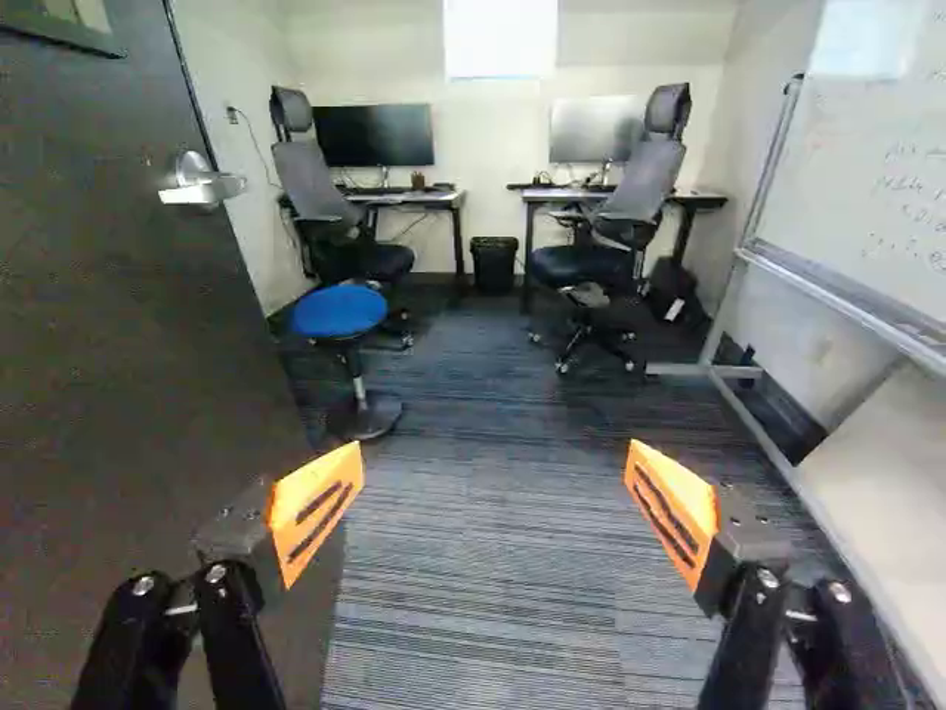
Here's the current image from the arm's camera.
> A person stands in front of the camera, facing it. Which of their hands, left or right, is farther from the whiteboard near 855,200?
Right
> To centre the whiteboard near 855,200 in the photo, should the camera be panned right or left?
Right
